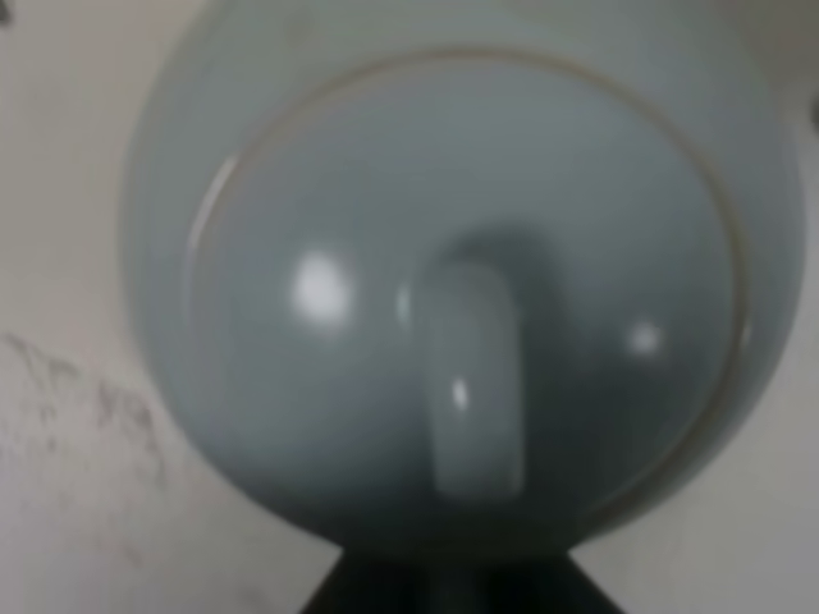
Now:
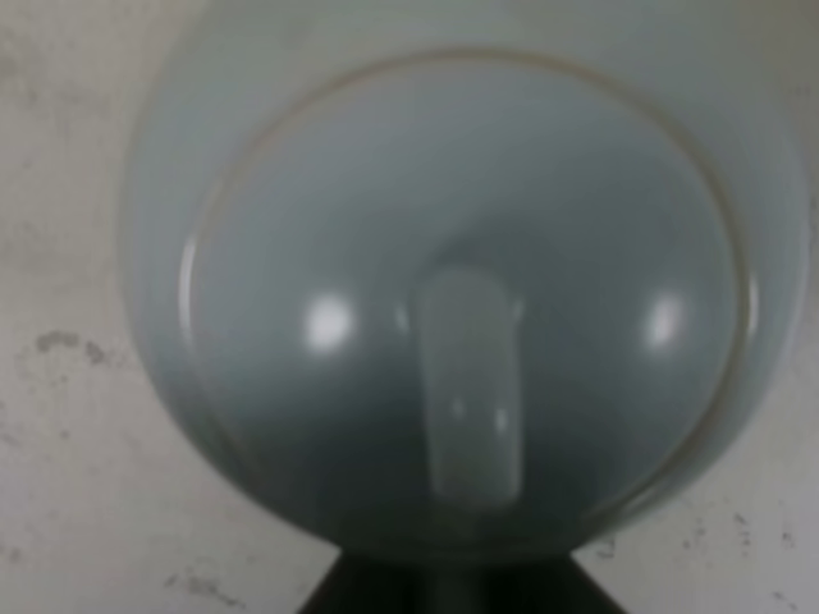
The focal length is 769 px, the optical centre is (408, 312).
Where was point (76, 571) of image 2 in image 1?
[174, 585]
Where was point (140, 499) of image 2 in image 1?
[229, 547]
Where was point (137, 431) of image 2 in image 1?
[241, 506]
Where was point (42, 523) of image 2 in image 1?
[165, 551]
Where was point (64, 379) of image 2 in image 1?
[209, 469]
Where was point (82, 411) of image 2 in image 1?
[213, 489]
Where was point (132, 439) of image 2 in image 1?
[236, 510]
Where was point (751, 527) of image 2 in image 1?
out of view
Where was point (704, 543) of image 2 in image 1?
out of view
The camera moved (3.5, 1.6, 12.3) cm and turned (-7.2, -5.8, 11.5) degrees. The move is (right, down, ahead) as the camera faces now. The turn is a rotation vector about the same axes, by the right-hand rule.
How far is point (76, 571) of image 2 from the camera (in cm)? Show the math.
In image 1: (174, 585)
Lens distortion: small
With the camera's turn undone = (174, 585) rotated by (7.2, 5.8, -11.5) degrees = (309, 507)
Shift in x = 309 − 76 = 233 px
Pixels from centre = 309 − 408 = -99 px
Depth = (focal length × move right − pixels from centre × move ahead) ÷ shift = (769 × 3.5 − (-99) × 12.3) ÷ 233 = (2691.5 − (-1217.7)) ÷ 233 = 3909.2 ÷ 233 = 16.8 cm
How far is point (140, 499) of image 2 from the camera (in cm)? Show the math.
In image 1: (229, 547)
Lens distortion: small
With the camera's turn undone = (229, 547) rotated by (7.2, 5.8, -11.5) degrees = (352, 464)
Shift in x = 352 − 140 = 212 px
Pixels from centre = 352 − 408 = -56 px
Depth = (focal length × move right − pixels from centre × move ahead) ÷ shift = (769 × 3.5 − (-56) × 12.3) ÷ 212 = (2691.5 − (-688.8)) ÷ 212 = 3380.3 ÷ 212 = 15.9 cm
